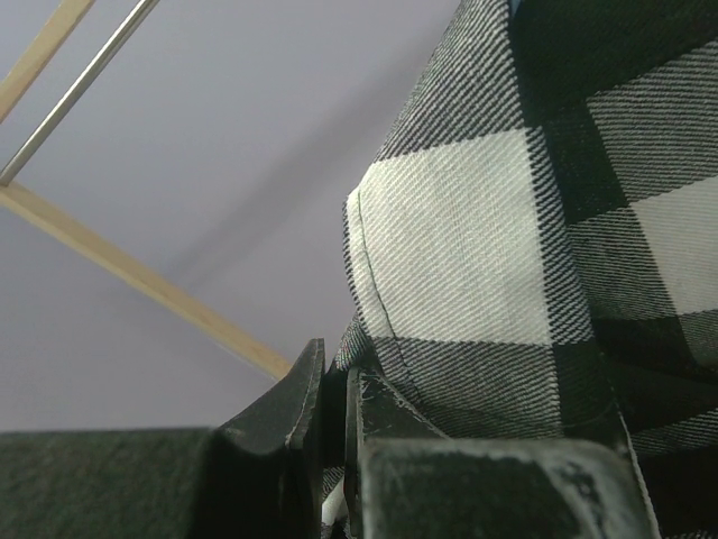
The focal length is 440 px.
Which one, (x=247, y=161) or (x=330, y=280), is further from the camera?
(x=330, y=280)

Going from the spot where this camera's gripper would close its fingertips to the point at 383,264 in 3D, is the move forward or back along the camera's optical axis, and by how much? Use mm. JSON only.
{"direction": "back", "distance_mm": 65}

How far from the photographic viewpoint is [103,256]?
42.9 cm

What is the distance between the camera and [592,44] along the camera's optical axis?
0.240 ft

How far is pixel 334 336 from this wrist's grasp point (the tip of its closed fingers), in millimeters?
680

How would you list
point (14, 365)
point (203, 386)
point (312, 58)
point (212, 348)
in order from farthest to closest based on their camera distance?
1. point (212, 348)
2. point (203, 386)
3. point (312, 58)
4. point (14, 365)

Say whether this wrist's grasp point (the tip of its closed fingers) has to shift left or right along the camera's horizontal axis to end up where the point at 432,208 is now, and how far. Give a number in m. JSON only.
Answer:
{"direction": "right", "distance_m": 0.020}

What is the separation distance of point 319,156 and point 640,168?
1.910 ft

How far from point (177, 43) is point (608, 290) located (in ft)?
1.962

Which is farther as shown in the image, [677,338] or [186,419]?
[186,419]

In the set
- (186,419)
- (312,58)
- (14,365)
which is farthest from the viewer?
(186,419)

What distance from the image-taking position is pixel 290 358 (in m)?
0.836

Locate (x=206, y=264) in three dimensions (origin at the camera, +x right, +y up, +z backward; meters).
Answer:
(-0.255, 0.014, -0.705)

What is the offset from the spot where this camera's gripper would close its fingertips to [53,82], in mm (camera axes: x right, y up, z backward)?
(-251, 184, -211)

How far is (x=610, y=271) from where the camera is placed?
3.61 inches

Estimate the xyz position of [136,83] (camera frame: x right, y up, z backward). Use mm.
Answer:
(-292, 242, -551)

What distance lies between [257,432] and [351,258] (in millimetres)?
36

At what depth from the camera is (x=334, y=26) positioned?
0.548m

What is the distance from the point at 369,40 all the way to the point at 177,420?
1.883 ft

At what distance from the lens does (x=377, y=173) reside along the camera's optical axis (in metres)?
0.080

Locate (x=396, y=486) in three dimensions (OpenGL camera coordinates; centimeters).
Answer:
(0.2, -1.5, -3.1)

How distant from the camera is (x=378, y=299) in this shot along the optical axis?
0.284ft

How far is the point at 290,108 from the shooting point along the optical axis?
0.594 meters

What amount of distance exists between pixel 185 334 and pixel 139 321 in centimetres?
8.5

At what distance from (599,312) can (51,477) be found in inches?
3.86

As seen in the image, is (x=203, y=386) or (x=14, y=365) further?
(x=203, y=386)

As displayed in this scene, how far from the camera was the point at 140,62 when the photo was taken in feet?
1.768
